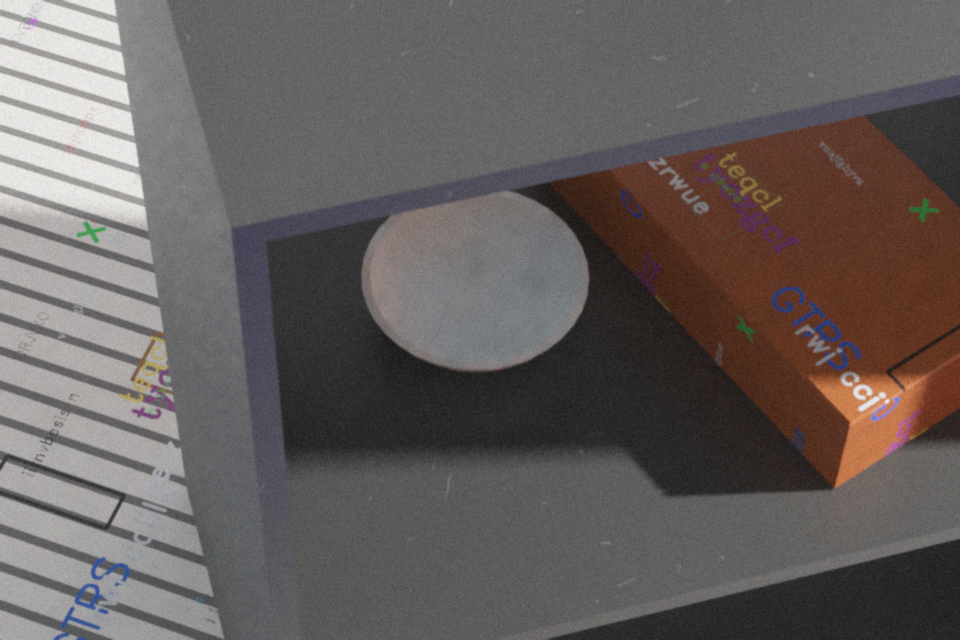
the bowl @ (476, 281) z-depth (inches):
34.5
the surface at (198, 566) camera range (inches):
43.1
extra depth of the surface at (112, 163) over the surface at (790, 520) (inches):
15.6
